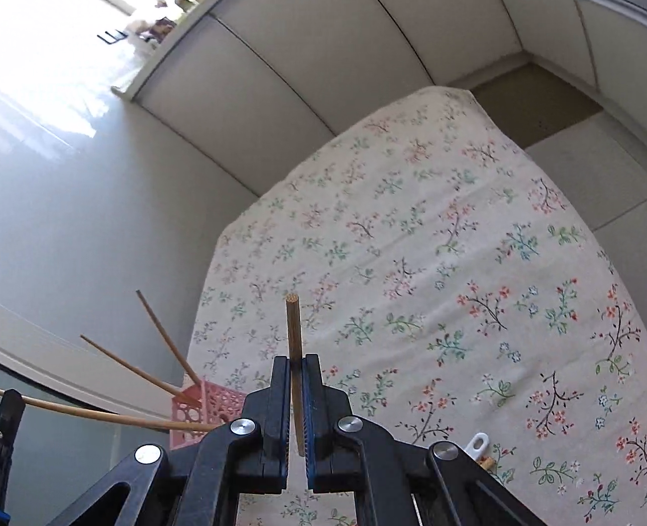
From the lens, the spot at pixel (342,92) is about 901 millimeters away.
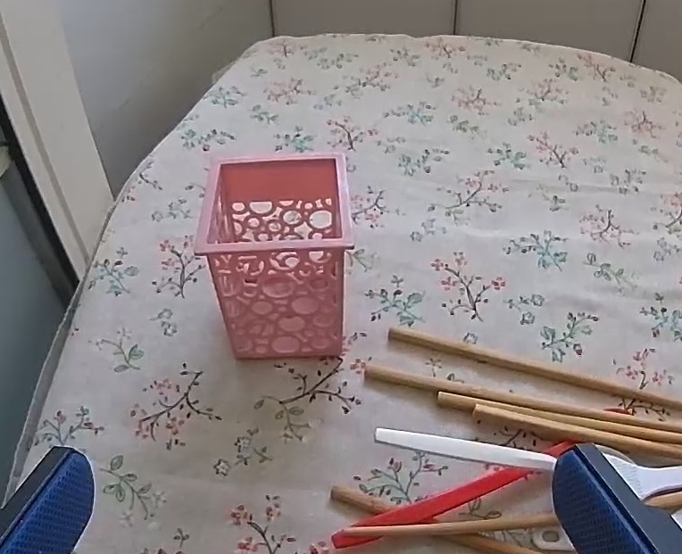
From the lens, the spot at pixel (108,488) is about 276 millimeters away.
